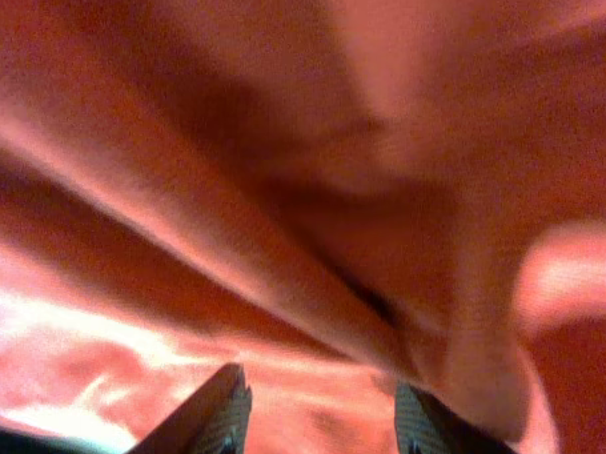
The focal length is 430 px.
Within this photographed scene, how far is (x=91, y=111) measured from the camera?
0.263 ft

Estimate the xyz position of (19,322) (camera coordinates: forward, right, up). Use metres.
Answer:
(0.154, -0.099, -0.034)

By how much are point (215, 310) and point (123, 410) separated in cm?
9.1

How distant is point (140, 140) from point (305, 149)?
0.104ft

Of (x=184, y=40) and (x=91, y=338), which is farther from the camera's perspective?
(x=91, y=338)

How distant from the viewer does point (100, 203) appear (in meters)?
0.095

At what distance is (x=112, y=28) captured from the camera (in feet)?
0.234

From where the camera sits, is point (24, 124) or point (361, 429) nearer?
point (24, 124)

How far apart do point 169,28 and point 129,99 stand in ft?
0.056

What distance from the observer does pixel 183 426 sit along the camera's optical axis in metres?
0.065

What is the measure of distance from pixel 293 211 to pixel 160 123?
0.098 feet

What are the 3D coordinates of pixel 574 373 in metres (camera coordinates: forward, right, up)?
(0.083, 0.054, -0.029)

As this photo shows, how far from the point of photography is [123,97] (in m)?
0.079

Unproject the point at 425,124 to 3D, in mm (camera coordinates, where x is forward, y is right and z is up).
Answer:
(68, 19, 16)

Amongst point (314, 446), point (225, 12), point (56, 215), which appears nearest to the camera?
point (225, 12)

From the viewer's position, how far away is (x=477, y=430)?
6.3cm

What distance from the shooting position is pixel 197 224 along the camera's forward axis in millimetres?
89

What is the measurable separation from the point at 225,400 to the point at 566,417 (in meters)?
0.072

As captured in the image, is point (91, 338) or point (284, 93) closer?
point (284, 93)

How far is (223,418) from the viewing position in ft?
0.239

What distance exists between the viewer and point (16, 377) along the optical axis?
18.5 centimetres

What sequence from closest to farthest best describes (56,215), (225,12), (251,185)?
(225,12) < (251,185) < (56,215)
